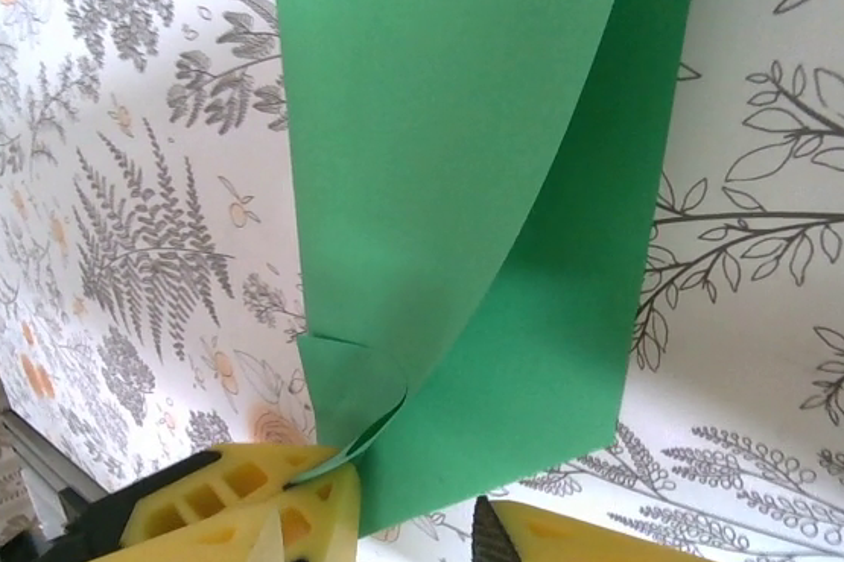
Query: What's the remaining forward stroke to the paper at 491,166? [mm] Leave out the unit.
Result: 45
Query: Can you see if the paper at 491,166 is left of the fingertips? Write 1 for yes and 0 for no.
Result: 0
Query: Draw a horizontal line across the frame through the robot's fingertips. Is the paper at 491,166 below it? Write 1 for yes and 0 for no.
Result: 0
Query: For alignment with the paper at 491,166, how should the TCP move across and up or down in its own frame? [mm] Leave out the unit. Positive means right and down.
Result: (22, -47)
